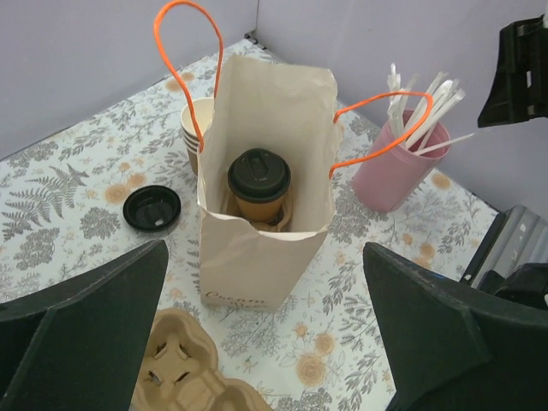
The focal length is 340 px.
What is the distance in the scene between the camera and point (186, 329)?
15.96 inches

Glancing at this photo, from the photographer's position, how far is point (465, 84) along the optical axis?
60.7 cm

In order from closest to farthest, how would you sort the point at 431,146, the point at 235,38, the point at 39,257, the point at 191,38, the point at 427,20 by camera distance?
the point at 39,257
the point at 431,146
the point at 427,20
the point at 191,38
the point at 235,38

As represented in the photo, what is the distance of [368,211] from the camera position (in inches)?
24.39

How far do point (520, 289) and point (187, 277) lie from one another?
0.46 metres

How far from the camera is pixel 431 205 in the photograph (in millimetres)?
651

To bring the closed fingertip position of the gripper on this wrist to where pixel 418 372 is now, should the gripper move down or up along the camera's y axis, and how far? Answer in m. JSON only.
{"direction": "down", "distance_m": 0.029}

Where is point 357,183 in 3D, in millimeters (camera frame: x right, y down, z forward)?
(168, -46, 627)

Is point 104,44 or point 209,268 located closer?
point 209,268

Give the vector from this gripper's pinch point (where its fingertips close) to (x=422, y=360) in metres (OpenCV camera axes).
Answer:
(0.045, 0.025, -0.056)

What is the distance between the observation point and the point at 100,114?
0.65m

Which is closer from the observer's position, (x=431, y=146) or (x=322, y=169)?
(x=322, y=169)

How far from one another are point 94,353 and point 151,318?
0.04 meters

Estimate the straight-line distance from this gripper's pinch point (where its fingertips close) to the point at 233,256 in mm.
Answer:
188

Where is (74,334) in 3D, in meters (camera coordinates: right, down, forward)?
(-0.046, 0.030, 0.080)

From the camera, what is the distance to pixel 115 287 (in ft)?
0.33

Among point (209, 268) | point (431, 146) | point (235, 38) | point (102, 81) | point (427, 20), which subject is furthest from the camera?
point (235, 38)

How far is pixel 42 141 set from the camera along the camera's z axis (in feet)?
1.96

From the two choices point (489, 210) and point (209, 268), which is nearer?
point (209, 268)

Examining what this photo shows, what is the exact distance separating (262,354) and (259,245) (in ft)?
0.78

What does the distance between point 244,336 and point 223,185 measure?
217mm

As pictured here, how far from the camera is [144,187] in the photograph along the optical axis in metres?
0.56

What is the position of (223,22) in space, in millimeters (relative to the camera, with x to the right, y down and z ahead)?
(-103, -433, 777)

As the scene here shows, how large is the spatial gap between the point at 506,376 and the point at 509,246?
2.311ft

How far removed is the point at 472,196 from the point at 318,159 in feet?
1.48

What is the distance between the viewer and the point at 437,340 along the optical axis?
0.09 meters

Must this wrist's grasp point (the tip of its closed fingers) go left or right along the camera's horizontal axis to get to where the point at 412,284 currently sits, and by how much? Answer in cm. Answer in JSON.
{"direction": "right", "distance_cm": 4.5}
